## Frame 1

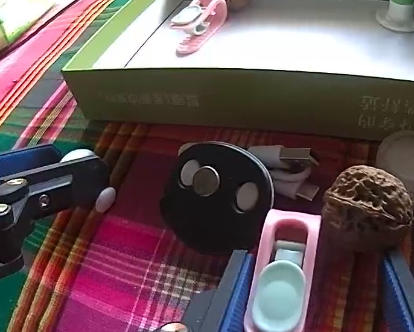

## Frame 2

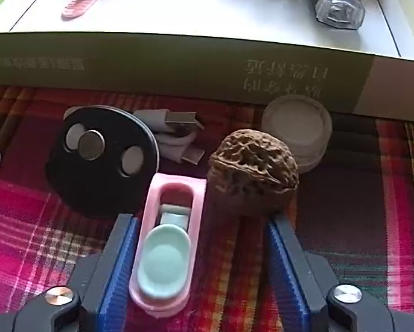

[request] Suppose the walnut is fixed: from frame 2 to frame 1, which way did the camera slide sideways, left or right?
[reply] left
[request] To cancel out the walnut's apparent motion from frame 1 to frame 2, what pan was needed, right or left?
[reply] left
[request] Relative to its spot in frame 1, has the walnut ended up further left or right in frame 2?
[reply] left
